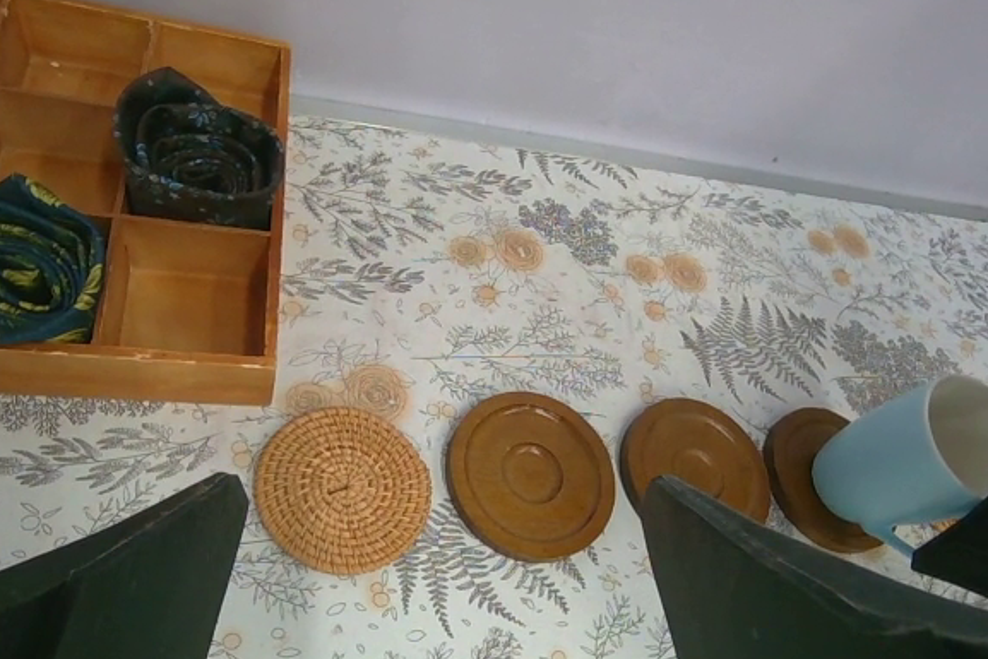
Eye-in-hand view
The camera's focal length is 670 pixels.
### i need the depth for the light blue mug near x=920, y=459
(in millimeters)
391 mm

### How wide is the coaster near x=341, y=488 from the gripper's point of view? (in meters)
0.098 m

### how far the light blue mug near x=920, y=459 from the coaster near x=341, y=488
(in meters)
0.340 m

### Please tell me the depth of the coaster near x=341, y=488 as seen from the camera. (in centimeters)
37.6 cm

